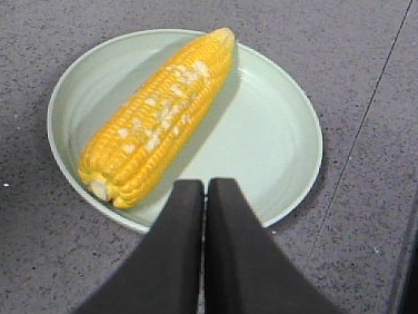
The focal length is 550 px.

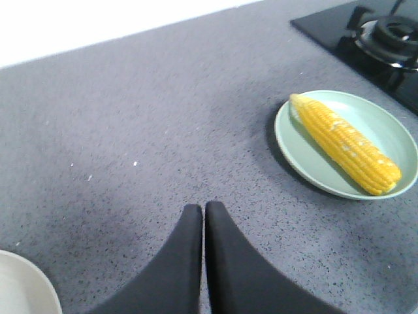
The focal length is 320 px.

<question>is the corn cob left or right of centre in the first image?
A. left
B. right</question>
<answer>A</answer>
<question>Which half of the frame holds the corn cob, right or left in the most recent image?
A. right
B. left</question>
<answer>A</answer>
